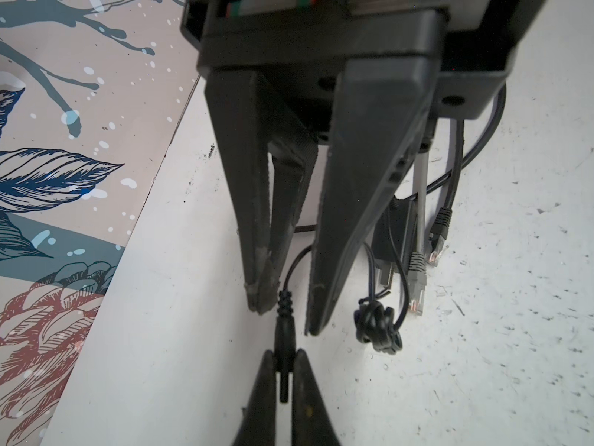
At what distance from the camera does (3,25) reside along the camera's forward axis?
0.330 meters

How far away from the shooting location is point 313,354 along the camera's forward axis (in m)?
0.223

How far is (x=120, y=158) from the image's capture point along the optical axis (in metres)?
0.467

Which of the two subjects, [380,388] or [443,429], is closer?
[443,429]

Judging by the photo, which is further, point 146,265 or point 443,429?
point 146,265

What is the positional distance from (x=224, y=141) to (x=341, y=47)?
43 mm

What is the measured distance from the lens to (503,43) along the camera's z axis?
66 millimetres

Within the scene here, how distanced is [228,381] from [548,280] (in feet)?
0.886

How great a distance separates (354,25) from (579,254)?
210mm

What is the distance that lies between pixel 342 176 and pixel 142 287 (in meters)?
0.408

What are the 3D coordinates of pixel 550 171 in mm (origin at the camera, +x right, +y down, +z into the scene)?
(186, -36, 195)

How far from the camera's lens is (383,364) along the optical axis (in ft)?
0.649

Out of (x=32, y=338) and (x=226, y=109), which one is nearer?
(x=226, y=109)

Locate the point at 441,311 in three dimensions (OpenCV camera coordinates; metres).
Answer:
(0.107, 0.061, 0.194)

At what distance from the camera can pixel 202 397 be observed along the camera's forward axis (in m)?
0.259

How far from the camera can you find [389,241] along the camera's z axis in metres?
0.204

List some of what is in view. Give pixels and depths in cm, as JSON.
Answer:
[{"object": "plug", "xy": [283, 335], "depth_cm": 9.2}]

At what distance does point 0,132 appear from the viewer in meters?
0.335
